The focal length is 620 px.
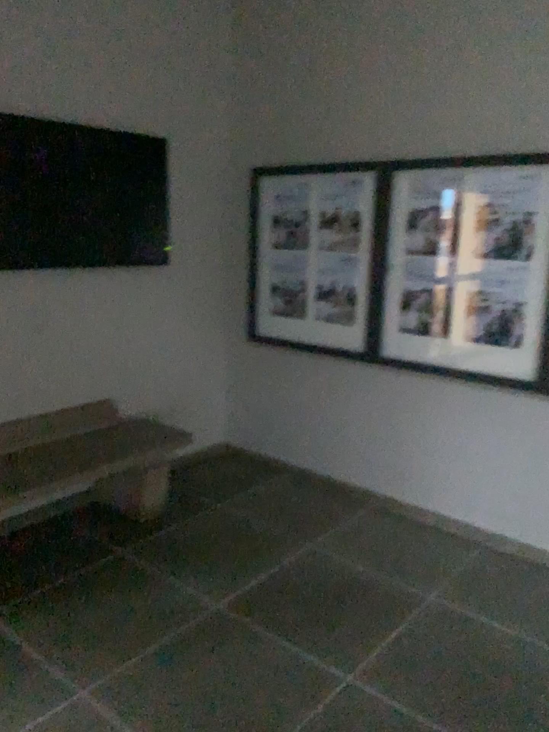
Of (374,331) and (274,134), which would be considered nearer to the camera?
(374,331)

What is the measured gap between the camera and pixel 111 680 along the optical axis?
2.24 metres

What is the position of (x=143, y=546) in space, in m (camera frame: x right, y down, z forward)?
(-0.67, 0.96, 3.16)

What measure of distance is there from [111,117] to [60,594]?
8.03 ft

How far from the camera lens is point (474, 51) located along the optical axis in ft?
9.89

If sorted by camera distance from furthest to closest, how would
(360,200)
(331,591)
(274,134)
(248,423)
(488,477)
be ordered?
(248,423), (274,134), (360,200), (488,477), (331,591)

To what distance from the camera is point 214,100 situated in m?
3.95

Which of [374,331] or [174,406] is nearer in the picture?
[374,331]

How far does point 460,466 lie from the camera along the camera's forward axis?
11.1ft

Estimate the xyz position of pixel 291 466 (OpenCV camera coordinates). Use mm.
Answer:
(124, 735, 4188)

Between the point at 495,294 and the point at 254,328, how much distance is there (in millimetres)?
1673

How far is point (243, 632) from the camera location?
8.30 feet

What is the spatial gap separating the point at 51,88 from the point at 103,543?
231 centimetres

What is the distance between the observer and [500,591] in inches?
113

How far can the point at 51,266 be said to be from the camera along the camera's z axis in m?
3.19

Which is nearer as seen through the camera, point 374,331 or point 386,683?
point 386,683

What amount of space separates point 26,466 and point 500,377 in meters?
2.42

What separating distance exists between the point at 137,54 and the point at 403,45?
4.78 ft

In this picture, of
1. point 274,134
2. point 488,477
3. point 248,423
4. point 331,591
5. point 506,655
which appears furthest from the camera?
point 248,423

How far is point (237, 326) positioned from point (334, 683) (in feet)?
8.46

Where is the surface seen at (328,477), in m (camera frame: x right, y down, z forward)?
(0.36, 0.78, 4.01)

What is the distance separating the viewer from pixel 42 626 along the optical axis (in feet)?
8.29

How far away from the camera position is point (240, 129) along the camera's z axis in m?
4.05
